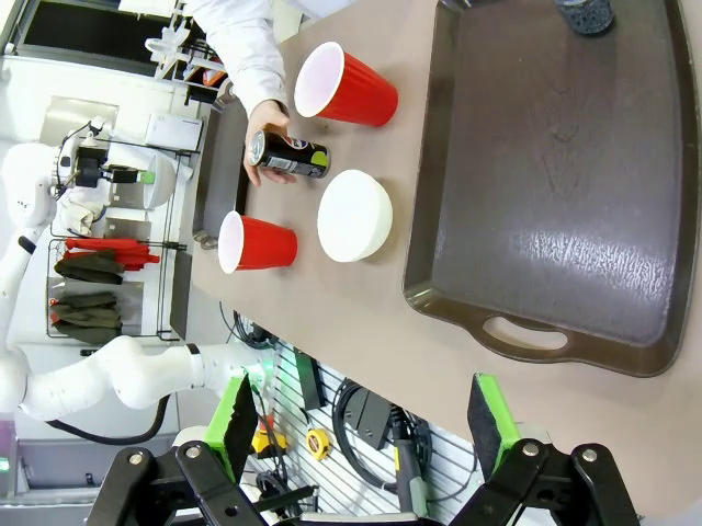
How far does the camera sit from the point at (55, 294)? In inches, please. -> 125.0 in
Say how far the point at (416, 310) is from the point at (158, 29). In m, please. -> 4.140 m
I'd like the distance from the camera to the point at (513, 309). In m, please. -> 0.353 m
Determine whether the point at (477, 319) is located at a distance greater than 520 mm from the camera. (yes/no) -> No
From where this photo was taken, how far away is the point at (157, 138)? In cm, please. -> 348.1 cm
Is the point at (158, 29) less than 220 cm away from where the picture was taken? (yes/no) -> No
